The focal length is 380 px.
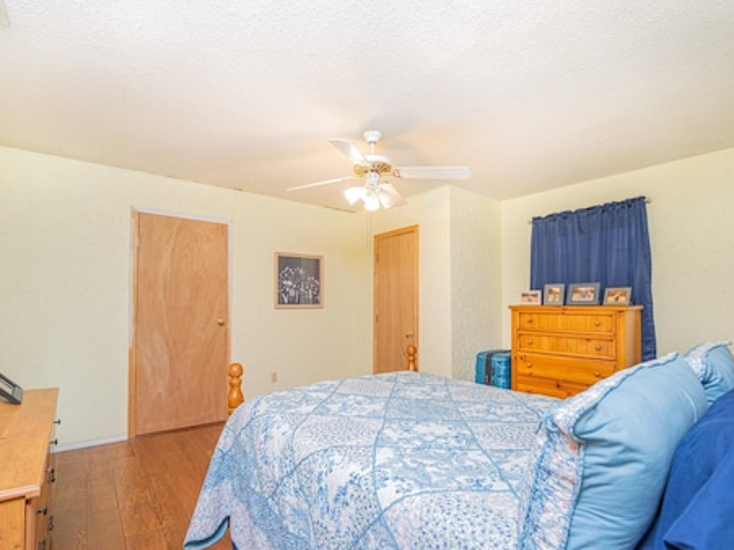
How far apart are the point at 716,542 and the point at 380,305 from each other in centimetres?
419

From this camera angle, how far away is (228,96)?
2.22m

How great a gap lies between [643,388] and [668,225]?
317cm

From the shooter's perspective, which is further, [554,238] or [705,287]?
[554,238]

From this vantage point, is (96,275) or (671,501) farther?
(96,275)

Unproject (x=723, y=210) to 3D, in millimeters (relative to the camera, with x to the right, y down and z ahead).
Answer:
(2735, -486, 3028)

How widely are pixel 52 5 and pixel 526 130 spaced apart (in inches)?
102

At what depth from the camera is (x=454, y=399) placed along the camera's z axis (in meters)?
2.07

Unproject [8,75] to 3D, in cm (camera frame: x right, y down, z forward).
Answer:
(-189, -105, 204)

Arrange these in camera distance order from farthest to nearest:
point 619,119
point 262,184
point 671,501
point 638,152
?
point 262,184 → point 638,152 → point 619,119 → point 671,501

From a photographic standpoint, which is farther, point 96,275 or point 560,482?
point 96,275

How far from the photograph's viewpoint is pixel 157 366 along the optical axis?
135 inches

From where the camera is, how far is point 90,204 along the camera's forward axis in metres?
3.22

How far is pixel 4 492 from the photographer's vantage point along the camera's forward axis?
36.0 inches

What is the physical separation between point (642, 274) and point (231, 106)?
11.4ft

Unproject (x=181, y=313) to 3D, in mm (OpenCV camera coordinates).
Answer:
(-1762, 370, 3600)

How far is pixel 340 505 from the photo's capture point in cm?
120

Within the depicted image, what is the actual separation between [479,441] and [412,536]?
0.55m

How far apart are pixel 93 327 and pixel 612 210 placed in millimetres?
4630

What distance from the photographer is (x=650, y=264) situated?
131 inches

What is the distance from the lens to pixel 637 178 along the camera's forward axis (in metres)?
3.48

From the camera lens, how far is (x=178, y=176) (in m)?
3.60

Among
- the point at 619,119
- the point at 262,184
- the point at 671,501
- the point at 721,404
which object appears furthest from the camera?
the point at 262,184
